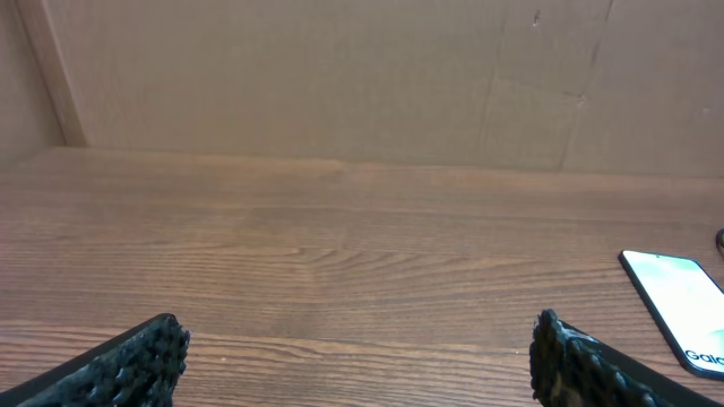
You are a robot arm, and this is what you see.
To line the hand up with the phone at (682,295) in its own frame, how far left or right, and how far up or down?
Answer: 30.8 cm to the right, 16.1 cm down
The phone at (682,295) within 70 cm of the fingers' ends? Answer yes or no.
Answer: yes
